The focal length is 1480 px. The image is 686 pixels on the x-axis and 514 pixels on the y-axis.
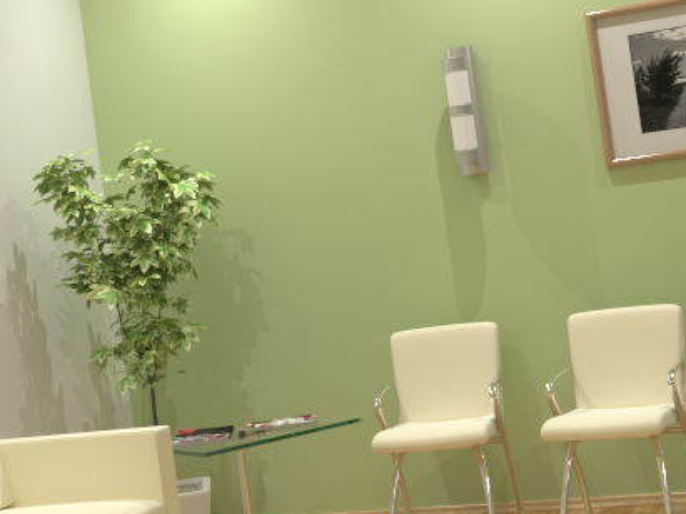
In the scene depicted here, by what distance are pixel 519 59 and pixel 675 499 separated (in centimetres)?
204

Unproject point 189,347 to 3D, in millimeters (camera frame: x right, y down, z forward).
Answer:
(-685, 402, 6629)

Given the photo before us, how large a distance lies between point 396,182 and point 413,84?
46cm

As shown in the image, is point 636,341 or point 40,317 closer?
point 636,341

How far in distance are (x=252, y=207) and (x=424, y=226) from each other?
868mm

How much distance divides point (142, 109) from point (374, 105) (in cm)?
122

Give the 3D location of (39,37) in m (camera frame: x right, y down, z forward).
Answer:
(-1.45, -1.05, 7.00)

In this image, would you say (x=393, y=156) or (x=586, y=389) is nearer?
(x=586, y=389)

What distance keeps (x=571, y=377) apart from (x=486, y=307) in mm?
489

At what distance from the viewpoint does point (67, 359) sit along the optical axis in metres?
6.93

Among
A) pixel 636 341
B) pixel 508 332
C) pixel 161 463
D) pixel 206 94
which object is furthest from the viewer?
pixel 206 94

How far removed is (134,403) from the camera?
7432mm

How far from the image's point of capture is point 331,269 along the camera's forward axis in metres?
7.02

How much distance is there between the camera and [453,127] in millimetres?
6636

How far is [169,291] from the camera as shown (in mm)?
7323

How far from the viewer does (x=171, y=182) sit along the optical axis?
6.77 meters

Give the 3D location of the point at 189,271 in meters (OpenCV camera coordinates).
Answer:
(-0.73, 0.06, 7.01)

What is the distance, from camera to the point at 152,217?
23.0 ft

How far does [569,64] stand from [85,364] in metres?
2.67

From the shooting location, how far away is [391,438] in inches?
244

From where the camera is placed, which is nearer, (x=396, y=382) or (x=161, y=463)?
(x=161, y=463)

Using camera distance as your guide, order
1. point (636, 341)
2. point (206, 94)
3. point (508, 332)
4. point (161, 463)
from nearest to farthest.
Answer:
point (161, 463) < point (636, 341) < point (508, 332) < point (206, 94)

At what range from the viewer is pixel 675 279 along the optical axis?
6.47 meters
